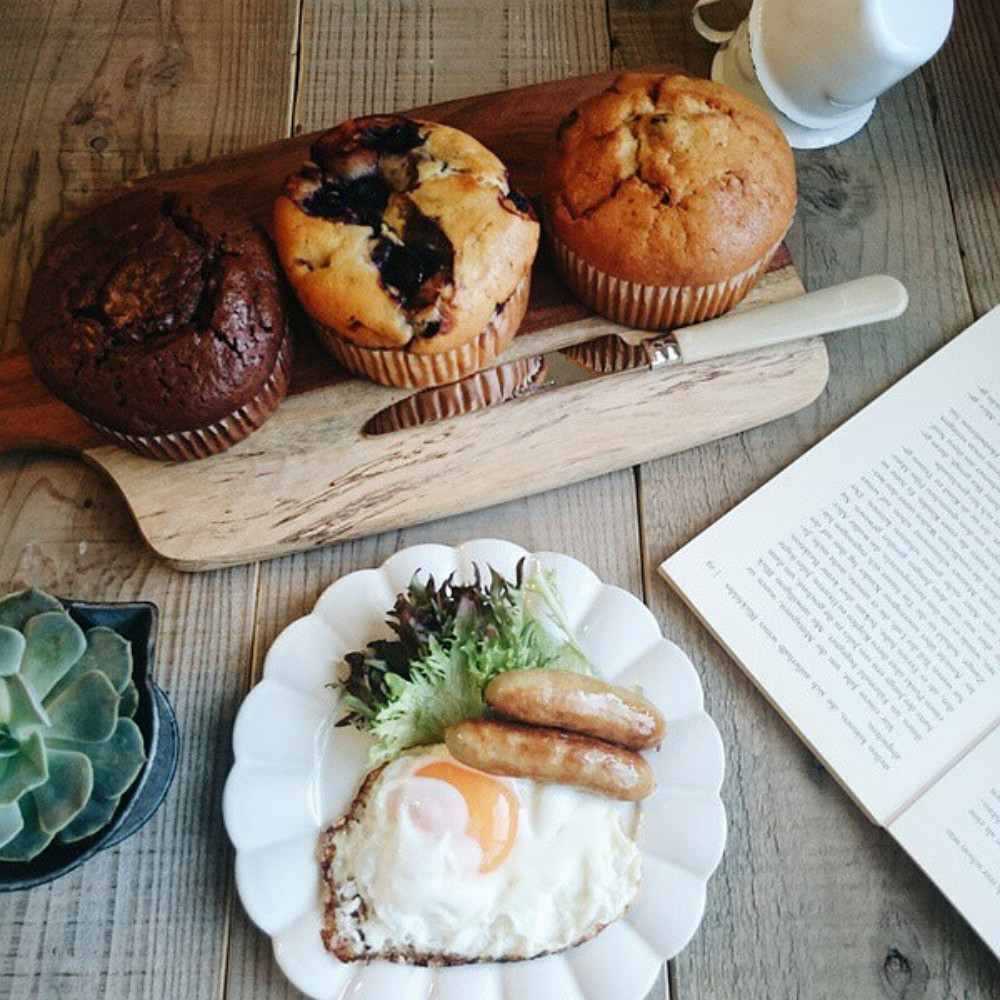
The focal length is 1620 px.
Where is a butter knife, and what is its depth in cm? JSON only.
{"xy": [654, 350], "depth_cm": 58.9}
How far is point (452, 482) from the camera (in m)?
0.581
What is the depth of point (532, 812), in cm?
52.3
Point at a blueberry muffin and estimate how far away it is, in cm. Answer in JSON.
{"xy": [405, 249], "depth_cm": 56.1}
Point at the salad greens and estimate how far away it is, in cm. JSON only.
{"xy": [450, 654], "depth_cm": 53.8}
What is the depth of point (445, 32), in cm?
67.7
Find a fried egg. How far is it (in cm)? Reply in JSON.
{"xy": [472, 864], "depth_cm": 51.3}
